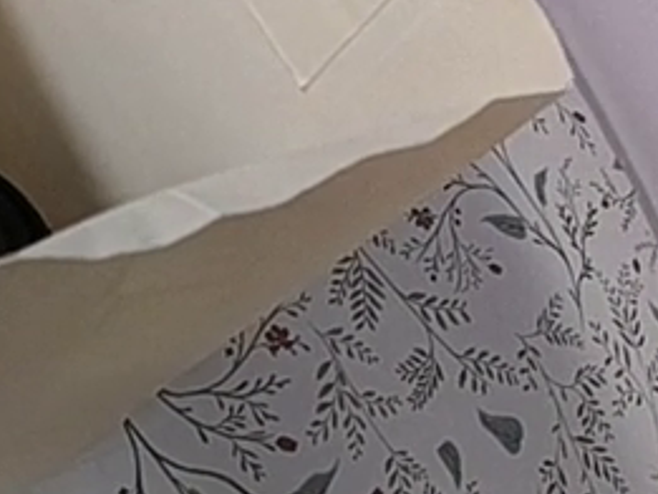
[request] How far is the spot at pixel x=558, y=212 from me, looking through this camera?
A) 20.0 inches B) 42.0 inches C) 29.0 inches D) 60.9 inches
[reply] A) 20.0 inches
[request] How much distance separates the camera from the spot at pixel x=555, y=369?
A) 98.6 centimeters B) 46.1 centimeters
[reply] B) 46.1 centimeters
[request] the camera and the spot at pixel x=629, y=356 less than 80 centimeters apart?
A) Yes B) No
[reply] A) Yes
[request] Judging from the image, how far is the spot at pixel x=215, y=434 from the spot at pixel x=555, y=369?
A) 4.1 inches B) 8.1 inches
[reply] B) 8.1 inches
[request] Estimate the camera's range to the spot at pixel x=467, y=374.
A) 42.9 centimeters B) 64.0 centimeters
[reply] A) 42.9 centimeters
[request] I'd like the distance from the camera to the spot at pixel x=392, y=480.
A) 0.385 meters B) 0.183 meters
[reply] A) 0.385 meters
